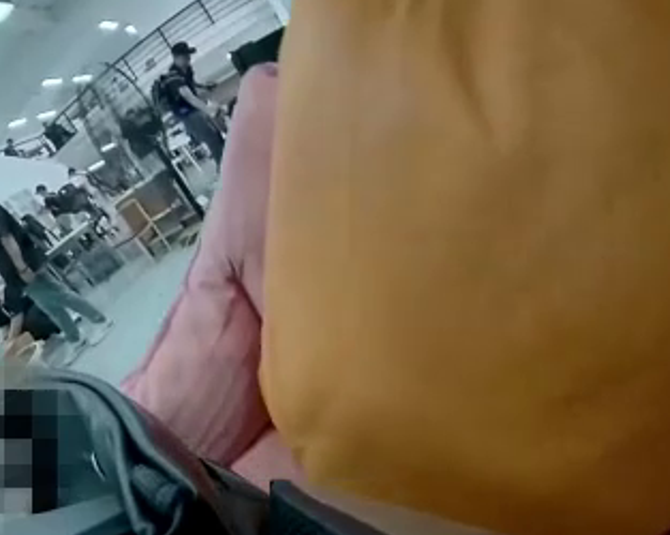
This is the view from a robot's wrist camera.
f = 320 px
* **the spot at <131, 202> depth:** 279.2 cm
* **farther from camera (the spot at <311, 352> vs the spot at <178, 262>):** the spot at <178, 262>
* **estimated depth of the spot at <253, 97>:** 44.2 cm
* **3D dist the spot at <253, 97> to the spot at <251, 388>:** 41.4 cm
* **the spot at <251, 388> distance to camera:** 41.0 cm
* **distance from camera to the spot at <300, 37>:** 22.7 cm
